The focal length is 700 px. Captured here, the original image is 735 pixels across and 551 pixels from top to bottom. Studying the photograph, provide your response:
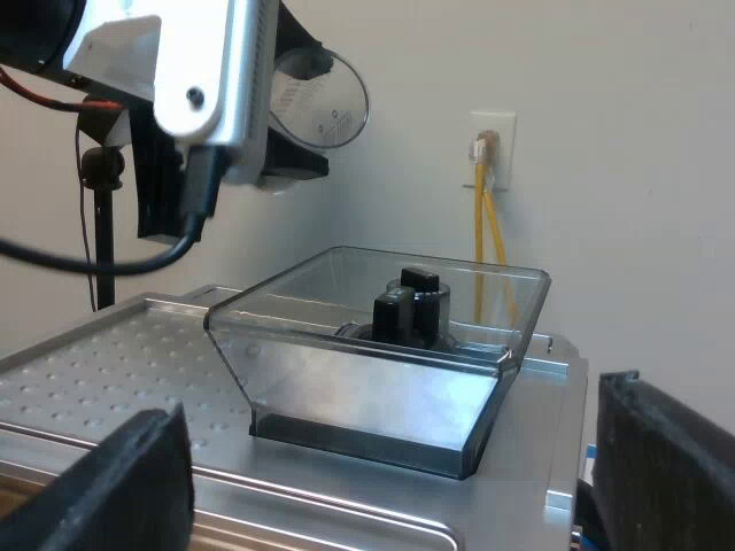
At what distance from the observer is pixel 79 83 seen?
0.906 feet

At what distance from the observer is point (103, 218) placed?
1024mm

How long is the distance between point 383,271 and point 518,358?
160 mm

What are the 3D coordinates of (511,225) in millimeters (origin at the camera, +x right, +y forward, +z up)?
(222, 1167, 104)

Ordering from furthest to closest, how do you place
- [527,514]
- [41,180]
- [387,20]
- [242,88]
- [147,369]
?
[41,180] → [387,20] → [147,369] → [527,514] → [242,88]

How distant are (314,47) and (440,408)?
19.6 centimetres

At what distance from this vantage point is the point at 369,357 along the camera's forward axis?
0.276 m

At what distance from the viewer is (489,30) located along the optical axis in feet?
3.599

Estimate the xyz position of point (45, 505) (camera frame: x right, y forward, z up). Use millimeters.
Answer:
(-35, 74, -23)

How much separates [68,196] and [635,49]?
1082 millimetres

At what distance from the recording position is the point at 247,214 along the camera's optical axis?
51.89 inches

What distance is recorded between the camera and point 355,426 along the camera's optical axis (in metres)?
0.294

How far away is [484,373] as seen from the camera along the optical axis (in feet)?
0.846

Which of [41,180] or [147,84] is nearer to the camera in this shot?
[147,84]

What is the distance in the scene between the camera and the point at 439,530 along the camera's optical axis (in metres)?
0.244

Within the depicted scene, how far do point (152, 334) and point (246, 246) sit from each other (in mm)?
907

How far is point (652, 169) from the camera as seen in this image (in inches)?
42.54

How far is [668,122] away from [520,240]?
0.282m

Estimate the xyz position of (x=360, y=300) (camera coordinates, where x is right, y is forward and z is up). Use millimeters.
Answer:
(-11, 411, -7)

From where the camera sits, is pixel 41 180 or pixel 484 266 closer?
pixel 484 266

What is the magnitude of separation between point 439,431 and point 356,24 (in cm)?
100.1

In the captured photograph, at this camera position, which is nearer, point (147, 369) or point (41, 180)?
point (147, 369)

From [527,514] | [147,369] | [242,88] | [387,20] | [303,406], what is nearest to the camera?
[242,88]
